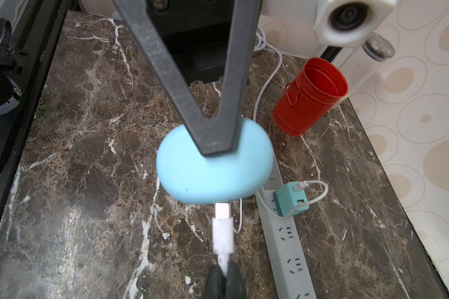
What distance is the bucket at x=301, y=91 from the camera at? about 343 millimetres
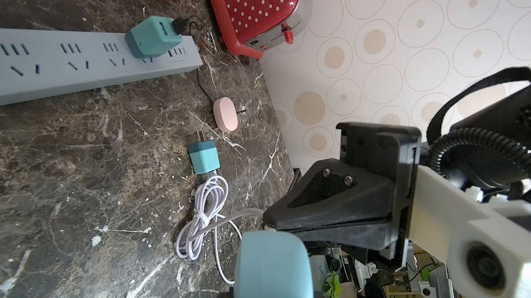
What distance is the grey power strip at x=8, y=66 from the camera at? about 174 millimetres
